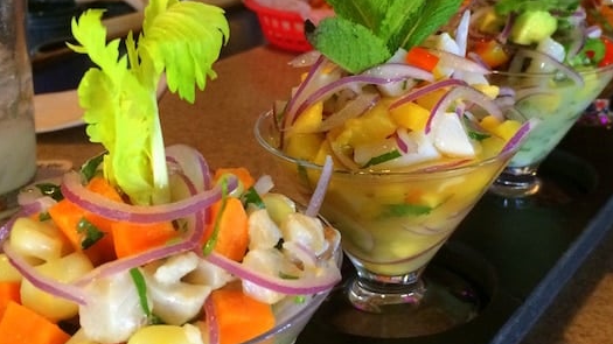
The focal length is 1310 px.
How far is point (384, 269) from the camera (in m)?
0.572
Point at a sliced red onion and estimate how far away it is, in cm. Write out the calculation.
Pixel: (134, 211)
Edges: (63, 195), (215, 202)
Apparent size = √((215 - 63)² + (202 - 195)²) = 152 px
Real size ≈ 4.9 cm
Distance from the camera = focal length · real size / apparent size = 1310 · 4.9 / 152 = 42.2 cm
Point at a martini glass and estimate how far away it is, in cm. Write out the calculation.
Pixel: (394, 233)
Edges: (270, 112), (445, 329)
Apparent size = √((445 - 270)² + (329 - 112)²) = 279 px
Real size ≈ 11.5 cm
Distance from the camera = focal length · real size / apparent size = 1310 · 11.5 / 279 = 54.0 cm
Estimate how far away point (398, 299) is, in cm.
58.4
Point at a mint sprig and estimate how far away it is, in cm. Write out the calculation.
Pixel: (376, 11)
Edges: (307, 28), (462, 0)
Apparent size = √((462 - 307)² + (28 - 0)²) = 158 px
Real size ≈ 6.3 cm
Distance from the camera = focal length · real size / apparent size = 1310 · 6.3 / 158 = 52.2 cm
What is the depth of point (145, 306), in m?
0.411
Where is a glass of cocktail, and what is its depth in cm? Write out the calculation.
Pixel: (394, 175)
Edges: (387, 65), (405, 334)
Apparent size = √((405 - 387)² + (334 - 65)²) = 270 px
Real size ≈ 10.8 cm
Distance from the camera = focal length · real size / apparent size = 1310 · 10.8 / 270 = 52.4 cm
